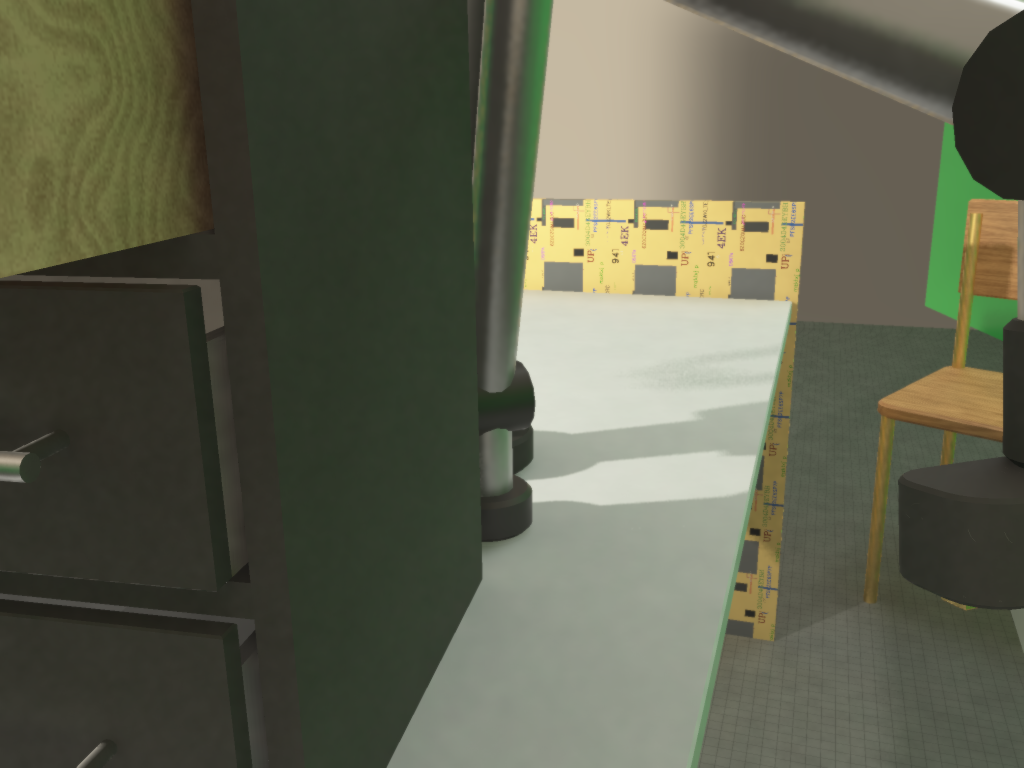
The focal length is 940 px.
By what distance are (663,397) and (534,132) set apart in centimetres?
56.3

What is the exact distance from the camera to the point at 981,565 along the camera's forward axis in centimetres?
29.1

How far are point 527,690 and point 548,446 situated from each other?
440 millimetres

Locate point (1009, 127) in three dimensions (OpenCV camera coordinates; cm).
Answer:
(16.1, -8.3, 30.3)

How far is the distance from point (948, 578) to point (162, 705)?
310 mm

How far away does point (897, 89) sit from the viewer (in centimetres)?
35.7

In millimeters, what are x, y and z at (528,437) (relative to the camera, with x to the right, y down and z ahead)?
(16, 53, 929)

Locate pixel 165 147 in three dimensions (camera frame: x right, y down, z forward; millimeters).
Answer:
(-121, -82, 327)

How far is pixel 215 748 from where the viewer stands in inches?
15.49

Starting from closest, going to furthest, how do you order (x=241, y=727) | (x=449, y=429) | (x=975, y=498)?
(x=975, y=498)
(x=241, y=727)
(x=449, y=429)

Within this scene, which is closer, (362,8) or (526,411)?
(362,8)

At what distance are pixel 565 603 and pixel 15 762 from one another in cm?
36.6

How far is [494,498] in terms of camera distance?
30.48 inches

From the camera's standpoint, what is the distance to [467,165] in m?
0.618

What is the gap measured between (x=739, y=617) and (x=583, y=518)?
1.246 meters

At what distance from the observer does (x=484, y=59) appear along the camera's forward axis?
2.102 feet

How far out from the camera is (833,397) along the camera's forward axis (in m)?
3.553

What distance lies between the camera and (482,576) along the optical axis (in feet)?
2.339

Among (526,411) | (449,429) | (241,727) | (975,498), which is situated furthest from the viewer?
(526,411)

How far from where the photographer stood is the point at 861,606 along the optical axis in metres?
2.056

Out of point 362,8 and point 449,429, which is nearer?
point 362,8

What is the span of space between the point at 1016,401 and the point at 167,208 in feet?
0.987

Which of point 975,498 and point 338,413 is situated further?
point 338,413
